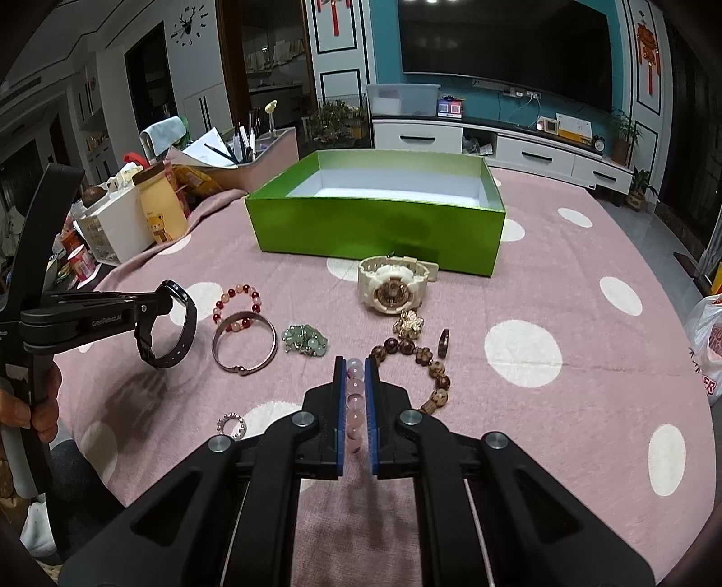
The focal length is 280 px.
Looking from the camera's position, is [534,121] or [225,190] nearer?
[225,190]

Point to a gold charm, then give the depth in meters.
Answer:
(408,325), 0.211 meters

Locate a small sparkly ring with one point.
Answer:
(232, 424)

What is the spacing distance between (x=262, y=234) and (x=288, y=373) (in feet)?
0.602

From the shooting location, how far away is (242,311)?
0.801 ft

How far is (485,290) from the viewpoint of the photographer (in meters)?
0.250

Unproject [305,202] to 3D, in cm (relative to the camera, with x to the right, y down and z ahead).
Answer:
(-5.2, -9.1, 26.7)

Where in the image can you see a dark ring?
(444, 342)

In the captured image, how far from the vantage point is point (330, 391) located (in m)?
0.088

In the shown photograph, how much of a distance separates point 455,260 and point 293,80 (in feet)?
14.017

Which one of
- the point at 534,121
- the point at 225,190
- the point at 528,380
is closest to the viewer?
the point at 528,380

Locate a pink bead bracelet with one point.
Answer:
(354, 397)

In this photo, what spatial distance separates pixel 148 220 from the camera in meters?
0.360

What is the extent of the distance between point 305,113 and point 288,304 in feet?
13.303

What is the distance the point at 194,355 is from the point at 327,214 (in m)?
0.188

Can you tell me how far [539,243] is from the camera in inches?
11.91

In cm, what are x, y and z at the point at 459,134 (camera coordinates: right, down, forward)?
(66.8, -103.3, 151.2)

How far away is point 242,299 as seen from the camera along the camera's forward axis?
272mm

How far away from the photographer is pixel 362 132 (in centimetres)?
179.6

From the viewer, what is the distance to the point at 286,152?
545 millimetres

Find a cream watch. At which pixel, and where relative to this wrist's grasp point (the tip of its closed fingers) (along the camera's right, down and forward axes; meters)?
(392, 284), offset (0.027, -0.043, 0.093)

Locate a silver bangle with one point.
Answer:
(246,345)

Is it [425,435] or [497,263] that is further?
[497,263]
